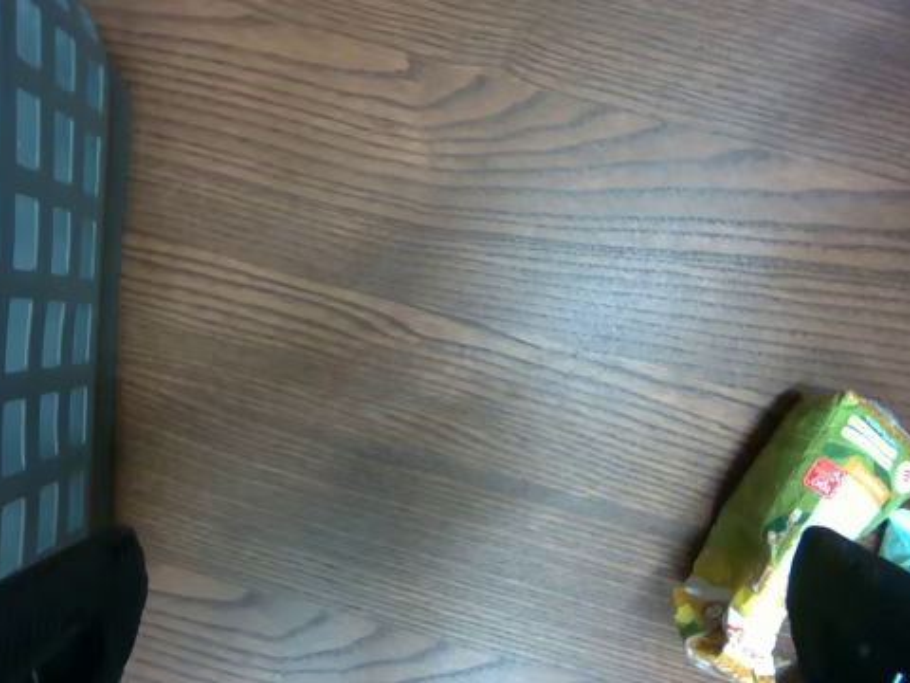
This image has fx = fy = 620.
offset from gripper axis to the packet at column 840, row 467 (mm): 166 to the right; 92 down
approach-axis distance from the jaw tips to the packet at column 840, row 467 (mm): 144
